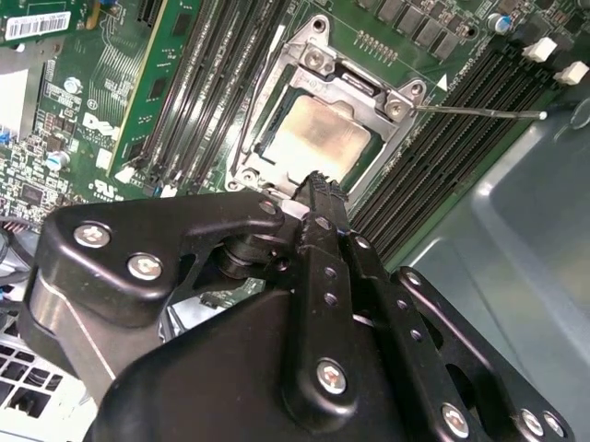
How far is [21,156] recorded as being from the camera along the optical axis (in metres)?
0.202

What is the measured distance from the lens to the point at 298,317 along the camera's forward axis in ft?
0.244

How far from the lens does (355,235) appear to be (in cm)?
13.3

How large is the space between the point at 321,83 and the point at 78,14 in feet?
0.339

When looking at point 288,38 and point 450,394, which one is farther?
point 288,38

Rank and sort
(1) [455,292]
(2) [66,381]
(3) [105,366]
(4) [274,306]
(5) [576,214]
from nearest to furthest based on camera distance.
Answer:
(3) [105,366] → (4) [274,306] → (5) [576,214] → (1) [455,292] → (2) [66,381]

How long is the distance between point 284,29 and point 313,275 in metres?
0.126

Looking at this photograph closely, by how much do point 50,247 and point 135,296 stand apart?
0.018 metres

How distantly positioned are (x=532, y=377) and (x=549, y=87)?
0.130m

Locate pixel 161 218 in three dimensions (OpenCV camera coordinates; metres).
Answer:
(-0.030, 0.000, 0.084)

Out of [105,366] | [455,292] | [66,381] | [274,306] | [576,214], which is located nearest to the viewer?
[105,366]

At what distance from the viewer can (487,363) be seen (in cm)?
9.3

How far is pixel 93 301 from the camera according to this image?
0.065 metres

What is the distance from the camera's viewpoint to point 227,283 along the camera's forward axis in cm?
10.6

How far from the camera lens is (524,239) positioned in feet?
0.547

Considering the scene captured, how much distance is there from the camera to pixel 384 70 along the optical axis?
174mm

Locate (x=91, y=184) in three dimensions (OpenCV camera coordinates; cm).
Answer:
(-11.7, -2.0, 21.1)

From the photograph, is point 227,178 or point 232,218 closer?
point 232,218

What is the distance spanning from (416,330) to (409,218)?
0.460 ft

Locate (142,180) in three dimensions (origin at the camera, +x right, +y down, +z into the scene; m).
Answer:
(-0.087, -0.022, 0.210)

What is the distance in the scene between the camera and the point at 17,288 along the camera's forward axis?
0.863ft

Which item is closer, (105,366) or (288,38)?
(105,366)

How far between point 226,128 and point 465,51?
12.1 cm
